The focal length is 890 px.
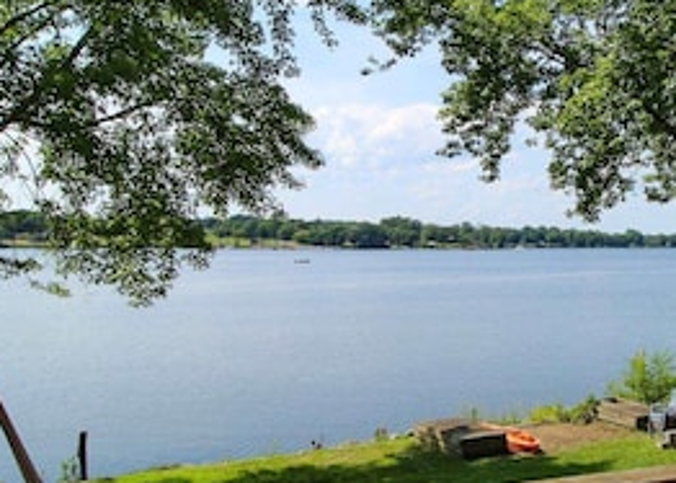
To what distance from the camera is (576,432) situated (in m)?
12.5

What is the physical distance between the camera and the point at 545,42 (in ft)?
34.4

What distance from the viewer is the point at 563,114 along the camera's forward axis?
9395 millimetres

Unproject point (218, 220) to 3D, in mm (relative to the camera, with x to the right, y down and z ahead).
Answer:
(-1286, -218, 10697)

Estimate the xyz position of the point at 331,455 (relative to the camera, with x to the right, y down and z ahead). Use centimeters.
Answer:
(-4, 305, 1282)

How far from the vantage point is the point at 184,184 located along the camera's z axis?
10158 millimetres

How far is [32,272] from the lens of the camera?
1036cm

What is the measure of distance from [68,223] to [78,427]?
1268cm

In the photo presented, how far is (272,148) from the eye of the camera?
10.5 metres

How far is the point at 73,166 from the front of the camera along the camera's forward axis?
32.5 ft

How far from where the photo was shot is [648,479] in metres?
3.30

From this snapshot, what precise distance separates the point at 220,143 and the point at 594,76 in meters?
4.08

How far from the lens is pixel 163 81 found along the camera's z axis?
9521mm

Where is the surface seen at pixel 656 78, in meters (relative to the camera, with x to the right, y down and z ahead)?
(3.22, -1.65, 8.66)

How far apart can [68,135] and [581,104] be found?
15.9 feet
